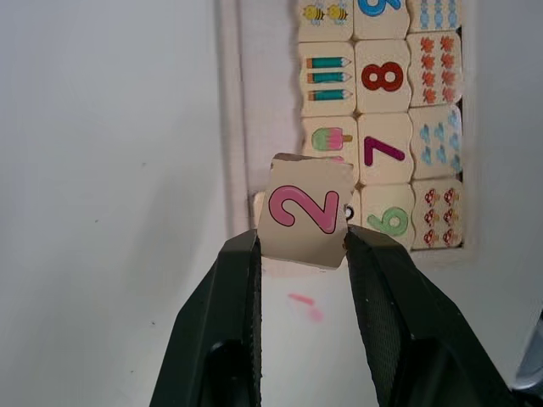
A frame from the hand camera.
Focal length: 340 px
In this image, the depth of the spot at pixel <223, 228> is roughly 0.170 meters.
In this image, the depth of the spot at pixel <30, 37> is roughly 0.156 meters.
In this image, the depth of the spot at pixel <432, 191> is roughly 0.174 meters.
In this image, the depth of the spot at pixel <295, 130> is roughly 0.166 meters.
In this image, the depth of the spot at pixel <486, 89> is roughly 0.173 meters.
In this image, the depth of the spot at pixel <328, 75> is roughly 0.164 meters.
